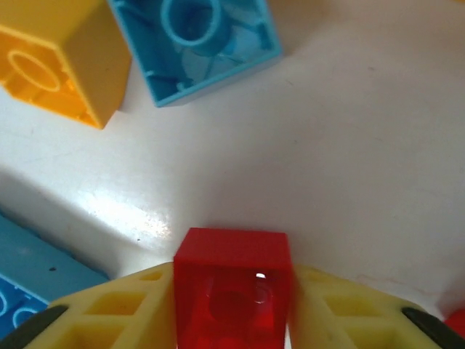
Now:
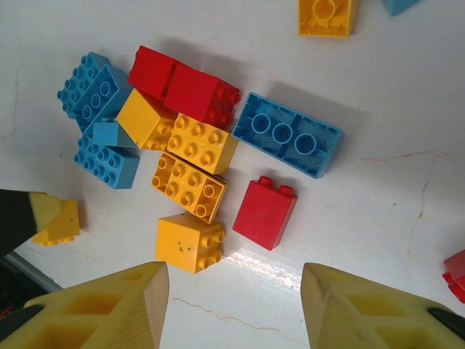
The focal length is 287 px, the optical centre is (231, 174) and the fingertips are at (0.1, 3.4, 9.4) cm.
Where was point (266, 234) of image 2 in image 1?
out of view
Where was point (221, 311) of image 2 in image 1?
out of view
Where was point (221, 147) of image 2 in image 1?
out of view
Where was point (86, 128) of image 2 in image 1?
out of view
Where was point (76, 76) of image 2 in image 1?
out of view
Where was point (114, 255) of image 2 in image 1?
out of view
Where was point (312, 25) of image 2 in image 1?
[31, 89]
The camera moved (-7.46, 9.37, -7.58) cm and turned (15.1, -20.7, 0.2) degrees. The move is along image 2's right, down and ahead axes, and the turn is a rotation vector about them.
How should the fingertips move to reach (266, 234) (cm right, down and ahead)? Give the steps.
Match in image 1: out of view, so can't triangulate
Depth by eye ≈ 19.0 cm
Right of the camera = (x - centre x) * depth / focal length = (266 - 231) * 19.0 / 287 = 2.3 cm
Down from the camera = (y - centre y) * depth / focal length = (234 - 174) * 19.0 / 287 = 4.0 cm
Offset = (right, down, depth) - fingertips = (2.3, 4.0, 19.0) - (0.1, 3.4, 9.4) = (2.2, 0.6, 9.6) cm
Between the fingers? no
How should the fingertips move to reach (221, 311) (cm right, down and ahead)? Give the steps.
Match in image 1: out of view, so can't triangulate
Depth by eye ≈ 22.6 cm
Right of the camera = (x - centre x) * depth / focal length = (221 - 231) * 22.6 / 287 = -0.8 cm
Down from the camera = (y - centre y) * depth / focal length = (311 - 174) * 22.6 / 287 = 10.8 cm
Offset = (right, down, depth) - fingertips = (-0.8, 10.8, 22.6) - (0.1, 3.4, 9.4) = (-0.9, 7.4, 13.2) cm
Between the fingers? no
